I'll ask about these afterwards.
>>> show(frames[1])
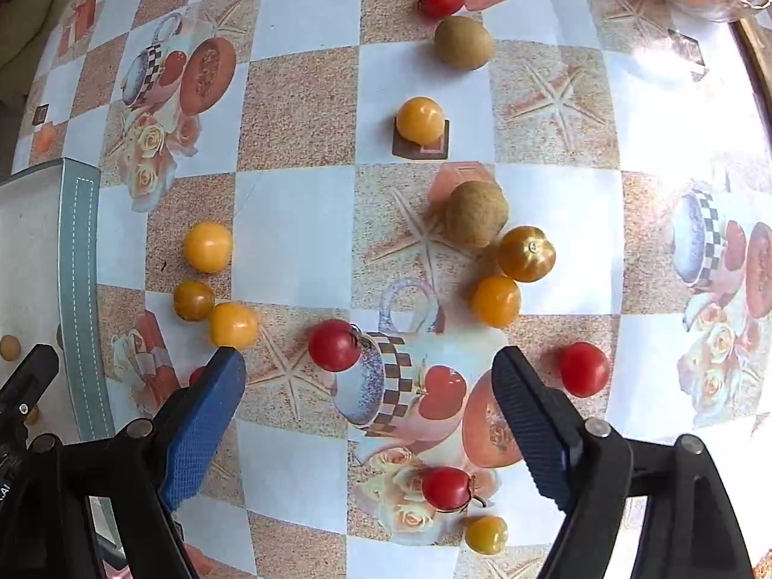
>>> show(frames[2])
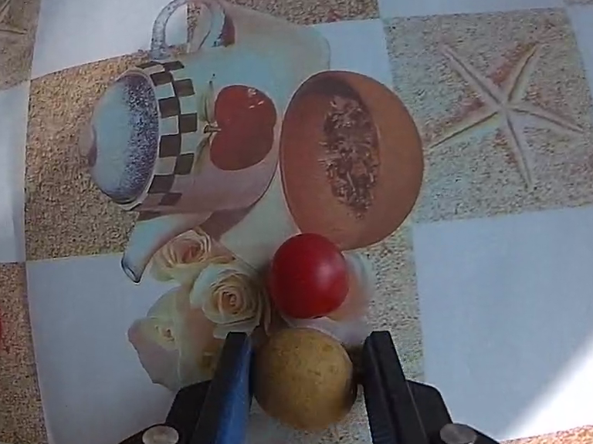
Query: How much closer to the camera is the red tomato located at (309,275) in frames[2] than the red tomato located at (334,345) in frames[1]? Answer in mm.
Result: 33 millimetres
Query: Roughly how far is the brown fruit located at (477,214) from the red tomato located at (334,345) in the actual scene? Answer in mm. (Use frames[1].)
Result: 77 millimetres
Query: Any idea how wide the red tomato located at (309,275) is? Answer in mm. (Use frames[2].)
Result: 21 millimetres
